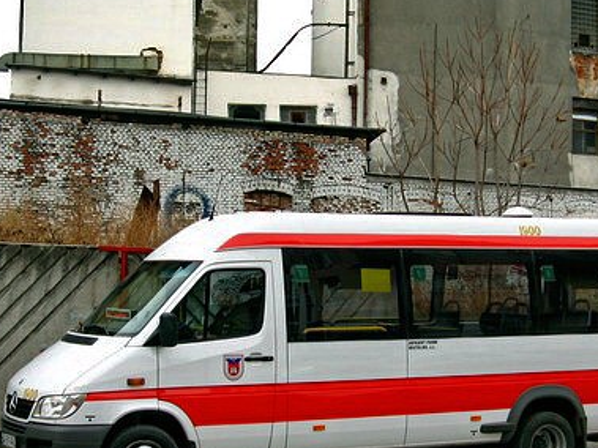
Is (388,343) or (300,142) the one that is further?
(300,142)

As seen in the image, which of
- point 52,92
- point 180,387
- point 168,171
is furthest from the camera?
point 52,92

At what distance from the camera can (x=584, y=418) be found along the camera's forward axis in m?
11.2

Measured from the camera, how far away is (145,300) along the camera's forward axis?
10078mm

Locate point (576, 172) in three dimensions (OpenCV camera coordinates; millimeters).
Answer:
(8331, -1540, 32527)

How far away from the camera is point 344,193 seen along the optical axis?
22670 millimetres

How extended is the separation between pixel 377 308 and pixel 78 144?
1285 centimetres

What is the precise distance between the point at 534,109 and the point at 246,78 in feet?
27.9

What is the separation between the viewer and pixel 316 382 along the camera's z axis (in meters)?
10.2

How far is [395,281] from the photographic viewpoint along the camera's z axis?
10658 mm

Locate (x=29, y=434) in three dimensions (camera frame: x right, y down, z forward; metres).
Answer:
(-2.36, 1.84, 9.53)

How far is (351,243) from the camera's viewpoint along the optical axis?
1058 cm

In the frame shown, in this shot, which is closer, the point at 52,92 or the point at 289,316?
the point at 289,316

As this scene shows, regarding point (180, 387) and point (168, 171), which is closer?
point (180, 387)

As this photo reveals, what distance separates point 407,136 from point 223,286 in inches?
820

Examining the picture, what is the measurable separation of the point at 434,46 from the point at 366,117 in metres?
2.76

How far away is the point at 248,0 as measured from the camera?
134 ft

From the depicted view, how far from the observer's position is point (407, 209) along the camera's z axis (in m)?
22.2

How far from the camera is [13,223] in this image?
17401 millimetres

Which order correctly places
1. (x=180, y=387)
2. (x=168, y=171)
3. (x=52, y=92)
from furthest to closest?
(x=52, y=92), (x=168, y=171), (x=180, y=387)

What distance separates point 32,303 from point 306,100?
19295mm

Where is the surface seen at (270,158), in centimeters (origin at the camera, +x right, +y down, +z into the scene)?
(-59, -136, 2278)

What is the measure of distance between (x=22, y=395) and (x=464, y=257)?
14.8ft
